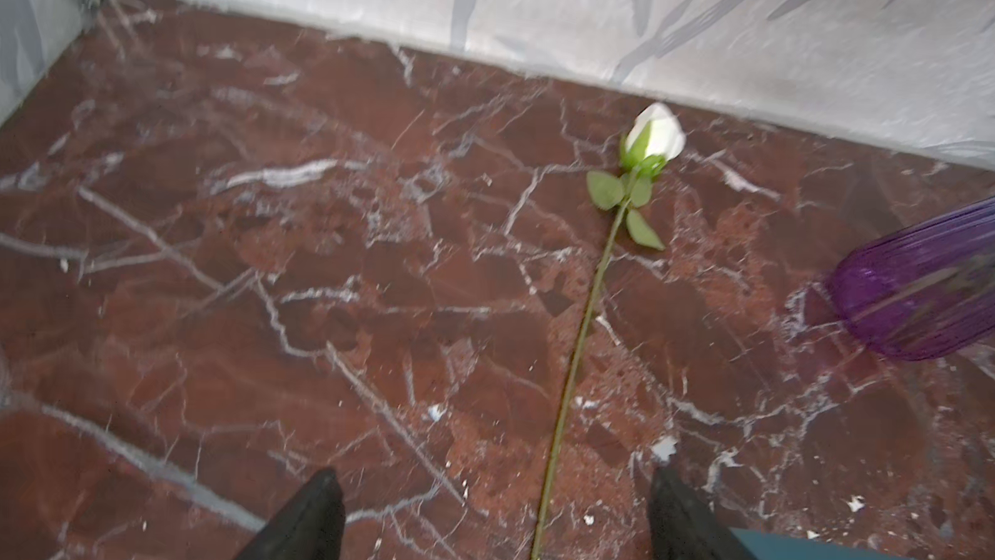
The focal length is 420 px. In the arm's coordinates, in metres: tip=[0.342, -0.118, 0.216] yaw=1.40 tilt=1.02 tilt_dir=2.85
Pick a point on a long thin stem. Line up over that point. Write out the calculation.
Long thin stem: pixel (598, 278)
Where the gripper would land: (424, 515)
Gap right in the image ≈ 0.137 m
Gap up in the image ≈ 0.168 m
Image right, in the arm's axes = (cos(yaw), sin(yaw)) = (cos(1.40), sin(1.40)) = (0.170, 0.985)
Image up, in the arm's axes = (-sin(yaw), cos(yaw)) = (-0.985, 0.170)
Move = gap right × image right + gap up × image up = 0.137 × (0.170, 0.985) + 0.168 × (-0.985, 0.170) = (-0.142, 0.164) m
Target = tip + move = (0.342, -0.118) + (-0.142, 0.164) = (0.200, 0.046) m
Length of the move = √((-0.142)² + 0.164²) = 0.217 m
Lined up to begin with (within 0.02 m)? 0.217 ≥ 0.02, so no
